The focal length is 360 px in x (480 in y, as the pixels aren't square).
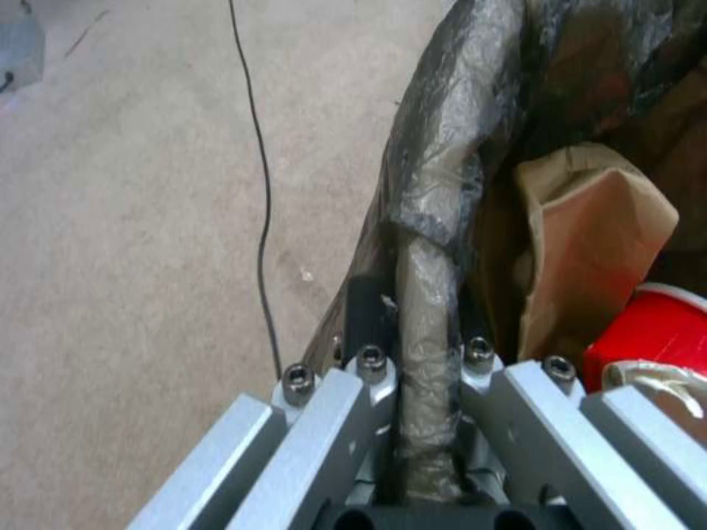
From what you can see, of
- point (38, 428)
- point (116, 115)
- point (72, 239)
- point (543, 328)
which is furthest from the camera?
point (116, 115)

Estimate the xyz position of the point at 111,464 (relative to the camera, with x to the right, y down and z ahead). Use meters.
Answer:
(-0.340, 0.211, 0.507)

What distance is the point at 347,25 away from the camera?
3.398 feet

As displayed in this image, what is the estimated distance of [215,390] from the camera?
0.54m

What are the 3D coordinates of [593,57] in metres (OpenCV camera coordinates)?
(0.096, -0.063, 0.142)

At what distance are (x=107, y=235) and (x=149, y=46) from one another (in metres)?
0.60

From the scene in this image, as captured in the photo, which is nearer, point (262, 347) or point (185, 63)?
point (262, 347)

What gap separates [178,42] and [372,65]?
60.1 cm

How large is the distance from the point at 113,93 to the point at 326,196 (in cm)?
68.7

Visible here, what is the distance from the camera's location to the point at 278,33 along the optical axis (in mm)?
1045

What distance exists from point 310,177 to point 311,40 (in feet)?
1.44

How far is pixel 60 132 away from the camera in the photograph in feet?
2.91

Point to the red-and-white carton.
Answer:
[655, 332]

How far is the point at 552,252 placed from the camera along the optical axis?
0.555ft

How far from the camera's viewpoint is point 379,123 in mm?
802

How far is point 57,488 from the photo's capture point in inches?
19.50

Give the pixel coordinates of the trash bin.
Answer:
(442, 170)

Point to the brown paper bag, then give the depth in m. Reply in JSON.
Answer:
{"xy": [589, 244], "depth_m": 0.171}

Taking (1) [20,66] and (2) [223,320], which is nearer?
(2) [223,320]

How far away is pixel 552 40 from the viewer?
5.11 inches
